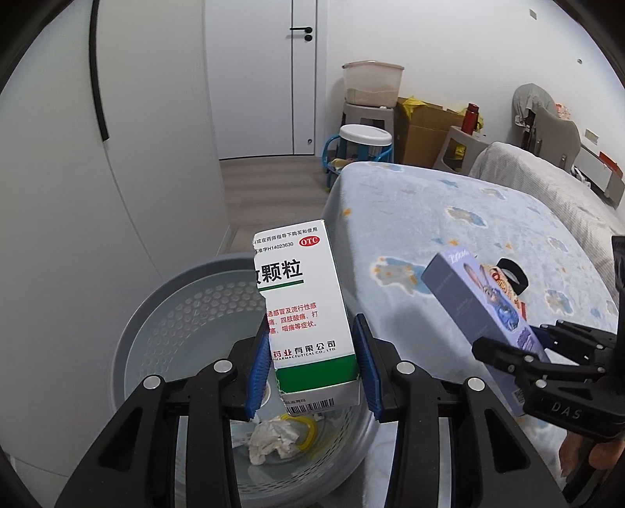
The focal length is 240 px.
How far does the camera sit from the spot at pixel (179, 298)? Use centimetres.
Along the camera's viewing axis, the spot at pixel (179, 298) is 25.5 cm out.

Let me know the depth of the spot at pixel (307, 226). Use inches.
The distance between the lens and the spot at pixel (307, 226) is 4.6 in.

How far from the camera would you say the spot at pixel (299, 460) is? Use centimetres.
Along the camera's viewing axis, the spot at pixel (299, 460) is 28.3 cm out.

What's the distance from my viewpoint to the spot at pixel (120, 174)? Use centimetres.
In this image, the depth of the spot at pixel (120, 174) is roughly 32.8 cm.

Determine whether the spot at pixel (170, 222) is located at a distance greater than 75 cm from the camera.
no

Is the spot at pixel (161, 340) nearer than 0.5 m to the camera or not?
yes

